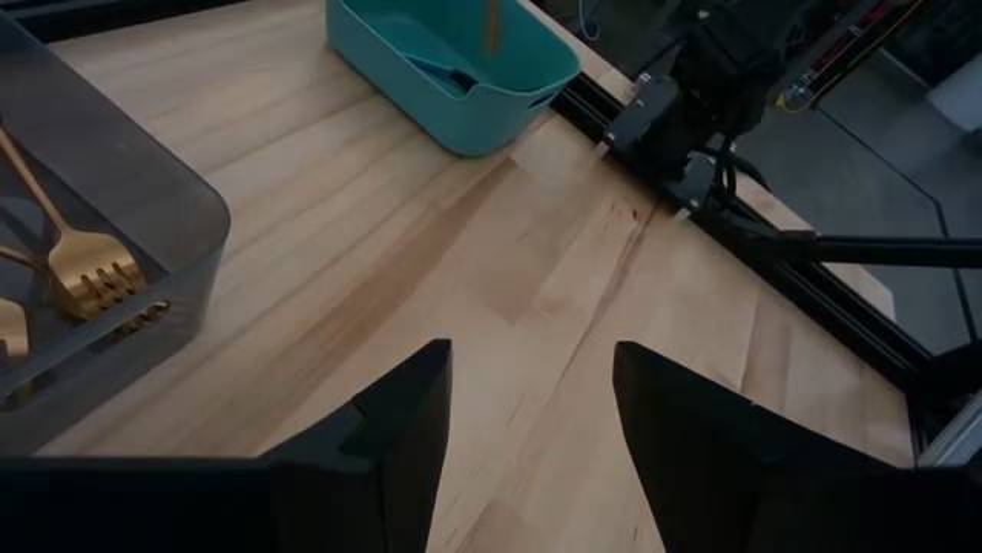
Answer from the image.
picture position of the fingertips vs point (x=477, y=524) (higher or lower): higher
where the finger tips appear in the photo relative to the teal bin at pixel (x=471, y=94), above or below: below
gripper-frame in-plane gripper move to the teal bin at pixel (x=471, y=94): 28 mm to the left and 60 mm up
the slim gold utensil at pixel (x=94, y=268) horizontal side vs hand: left
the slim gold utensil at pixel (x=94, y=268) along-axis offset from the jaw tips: 106 mm
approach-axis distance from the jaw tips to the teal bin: 289 mm
